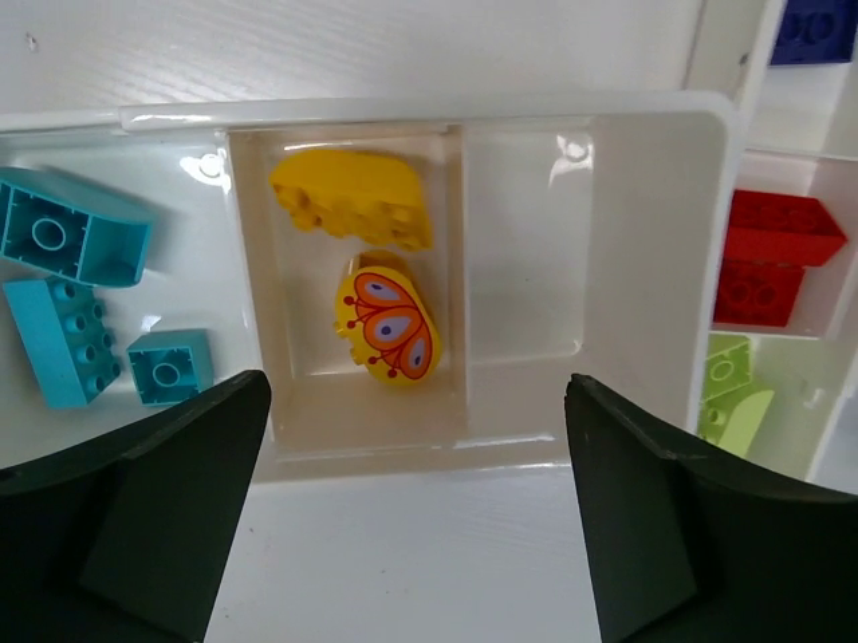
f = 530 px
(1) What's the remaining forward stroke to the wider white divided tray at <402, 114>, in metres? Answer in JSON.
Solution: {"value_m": 0.075}
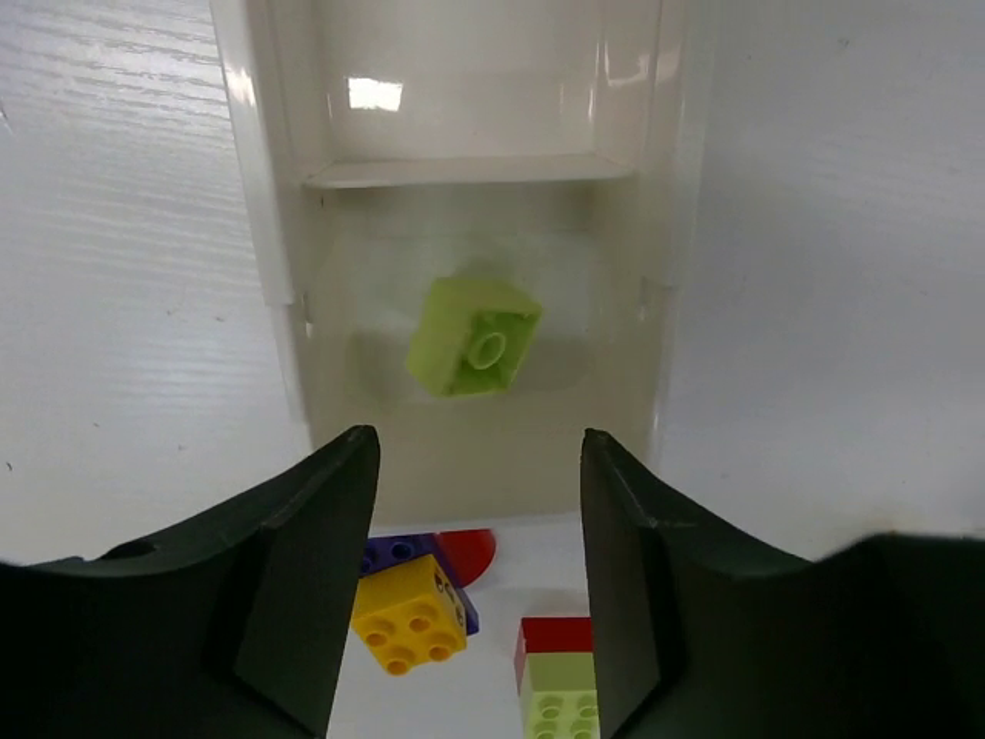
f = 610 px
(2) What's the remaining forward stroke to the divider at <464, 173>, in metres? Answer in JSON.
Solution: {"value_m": 0.066}
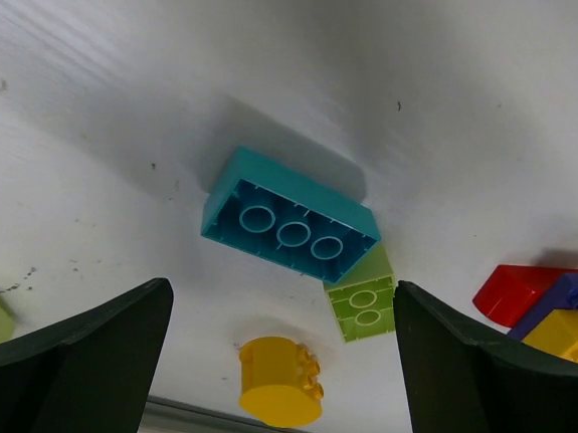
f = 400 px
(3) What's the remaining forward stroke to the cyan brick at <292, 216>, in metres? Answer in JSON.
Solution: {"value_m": 0.020}
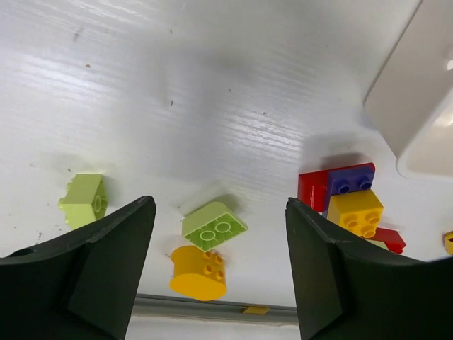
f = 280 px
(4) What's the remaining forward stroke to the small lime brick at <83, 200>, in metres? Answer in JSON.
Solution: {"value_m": 0.023}
